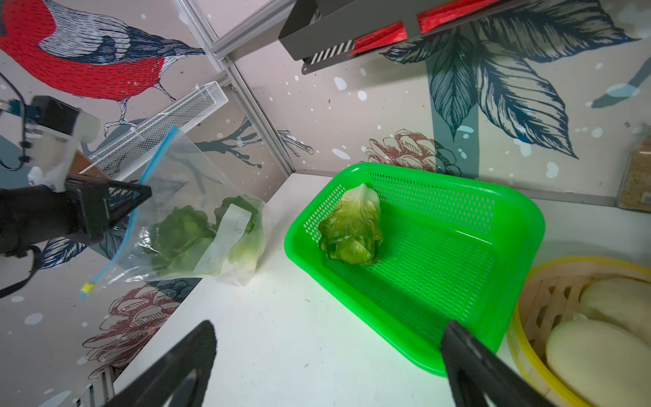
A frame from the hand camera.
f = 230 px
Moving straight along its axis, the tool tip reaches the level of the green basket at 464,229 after 0.287 metres.
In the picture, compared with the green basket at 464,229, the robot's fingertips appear lower.
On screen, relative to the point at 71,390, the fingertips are higher.
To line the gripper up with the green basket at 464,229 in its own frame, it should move 0.246 metres to the right and 0.139 metres down.
